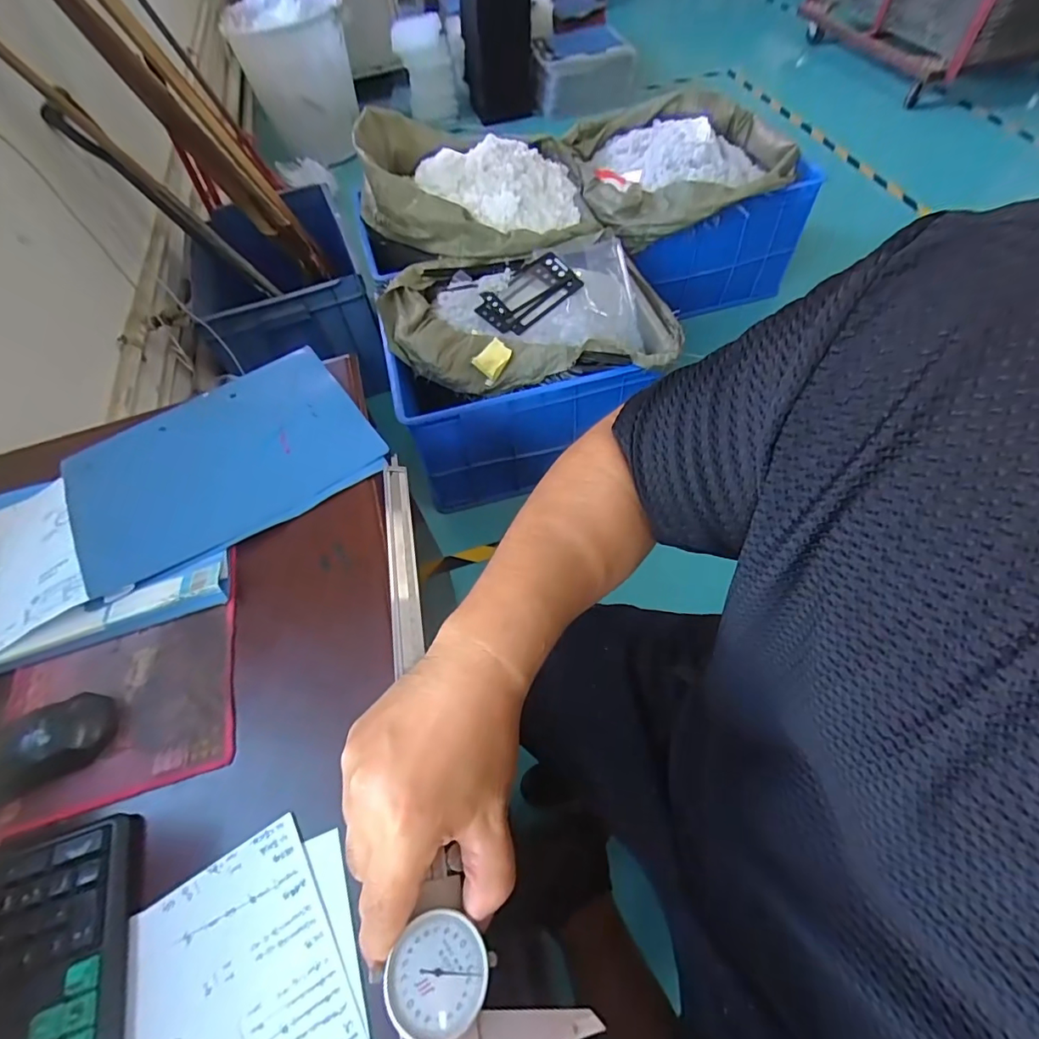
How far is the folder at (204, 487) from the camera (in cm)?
58.4
